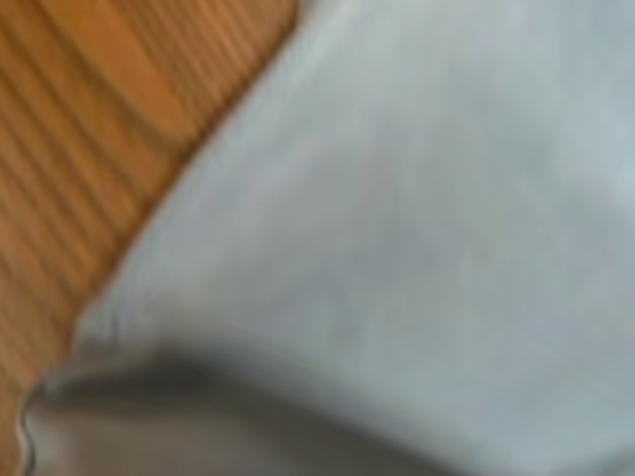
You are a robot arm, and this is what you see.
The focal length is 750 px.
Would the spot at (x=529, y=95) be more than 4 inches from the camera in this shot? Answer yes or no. Yes.
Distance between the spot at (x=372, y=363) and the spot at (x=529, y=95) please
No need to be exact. 3 inches.
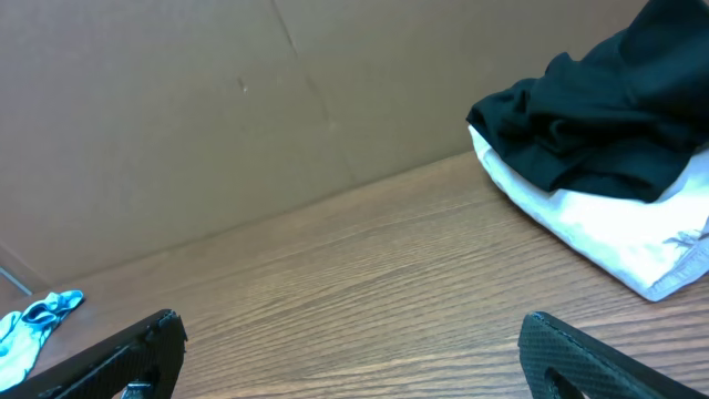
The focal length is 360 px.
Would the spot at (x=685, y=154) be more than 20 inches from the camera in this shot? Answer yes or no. No.
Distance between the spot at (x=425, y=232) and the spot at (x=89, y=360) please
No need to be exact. 16 inches.
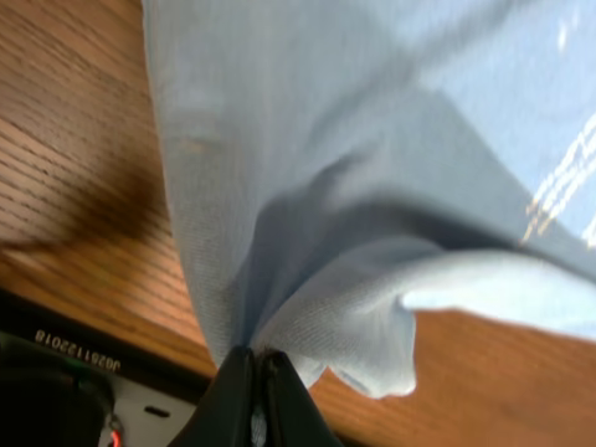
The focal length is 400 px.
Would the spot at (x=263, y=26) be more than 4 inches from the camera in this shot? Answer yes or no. Yes.
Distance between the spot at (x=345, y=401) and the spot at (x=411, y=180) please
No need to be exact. 7 inches.
